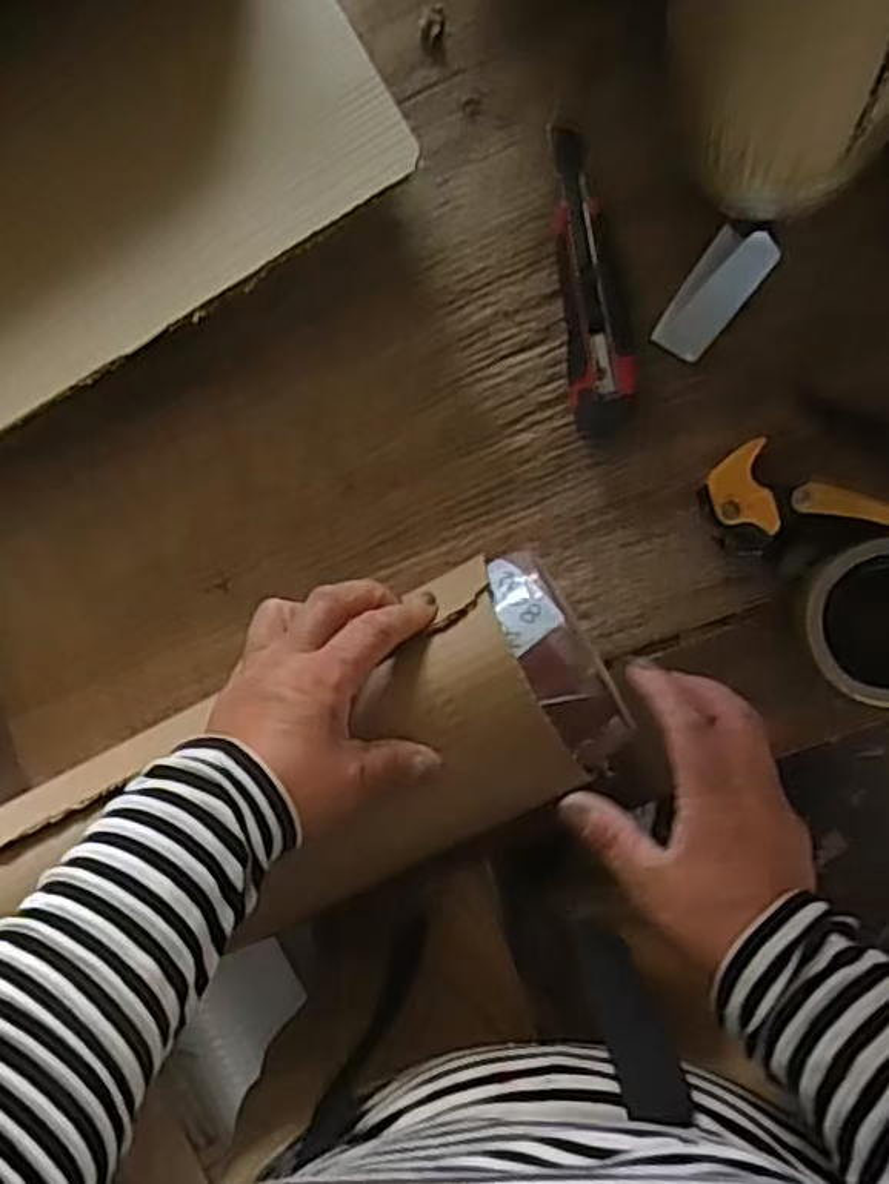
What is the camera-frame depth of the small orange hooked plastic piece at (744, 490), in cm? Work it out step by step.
Edge pixels: (750, 440), (768, 536)
True size parallel to the image plane ≈ 5.3 cm
Size in pixels = √((768 - 750)² + (536 - 440)²) = 98 px
Focal length ≈ 940 px
Depth = focal length × true size / size in pixels = 940 × 5.3 / 98 = 50.8 cm
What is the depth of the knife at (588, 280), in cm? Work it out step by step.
Edge pixels: (580, 133), (605, 437)
True size parallel to the image plane ≈ 18.4 cm
Size in pixels = √((605 - 580)² + (437 - 133)²) = 305 px
Depth = focal length × true size / size in pixels = 940 × 18.4 / 305 = 56.7 cm
